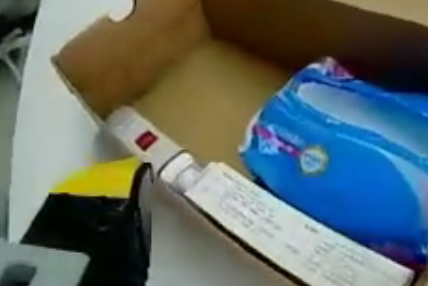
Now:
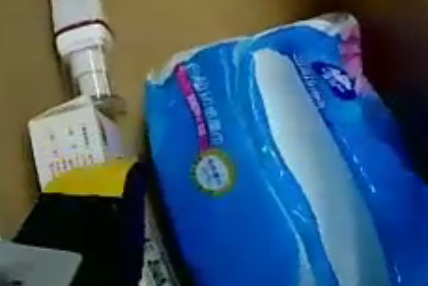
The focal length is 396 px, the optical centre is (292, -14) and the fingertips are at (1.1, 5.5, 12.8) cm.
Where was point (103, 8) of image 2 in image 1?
[179, 144]
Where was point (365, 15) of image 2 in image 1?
[333, 54]
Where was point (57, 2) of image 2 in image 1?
[145, 157]
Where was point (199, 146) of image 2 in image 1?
[293, 156]
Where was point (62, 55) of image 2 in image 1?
[171, 181]
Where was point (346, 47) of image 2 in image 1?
[336, 70]
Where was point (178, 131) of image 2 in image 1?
[275, 159]
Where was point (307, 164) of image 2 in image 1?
[364, 116]
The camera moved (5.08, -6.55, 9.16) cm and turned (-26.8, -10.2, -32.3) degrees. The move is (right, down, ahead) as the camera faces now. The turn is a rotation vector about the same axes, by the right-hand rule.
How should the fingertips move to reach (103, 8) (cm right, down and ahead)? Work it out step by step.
Same point in image 1: (179, 144)
Lens distortion: large, but it mostly cancels out here
Without the rotation = (179, 144) rotated by (26.8, 10.2, 32.3) degrees = (241, -101)
Shift in x = 241 - 103 = 138 px
Pixels from centre = 241 - 292 = -51 px
Depth = (focal length * move right - pixels from centre * move ahead) / shift = (396 * 5.08 - (-51) * 9.16) / 138 = (2011.68 - (-467.16)) / 138 = 2478.84 / 138 = 18.0 cm
Right of the camera ≈ -9.4 cm
Down from the camera ≈ 1.1 cm
Offset = (right, down, depth) - fingertips = (-9.4, 1.1, 18.0) - (1.1, 5.5, 12.8) = (-10.5, -4.4, 5.2) cm
Is that point where the fingertips would close? no
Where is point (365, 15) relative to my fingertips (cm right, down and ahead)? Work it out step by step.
Same point in image 1: (333, 54)
Lens distortion: small
Without the rotation = (333, 54) rotated by (26.8, 10.2, 32.3) degrees = (413, -93)
Shift in y = -93 - 15 = -108 px
Pixels from centre = -93 - (-14) = -79 px
Depth = (focal length * move down - pixels from centre * move ahead) / shift = (396 * (-6.55) - (-79) * 9.16) / (-108) = (-2593.8 - (-723.64)) / (-108) = -1870.16 / (-108) = 17.3 cm
Right of the camera = (x - centre x) * depth / focal length = (365 - 292) * 17.3 / 396 = 3.2 cm
Down from the camera = (y - centre y) * depth / focal length = (15 - (-14)) * 17.3 / 396 = 1.3 cm
Offset = (right, down, depth) - fingertips = (3.2, 1.3, 17.3) - (1.1, 5.5, 12.8) = (2.1, -4.2, 4.5) cm
Is that point where the fingertips would close? no
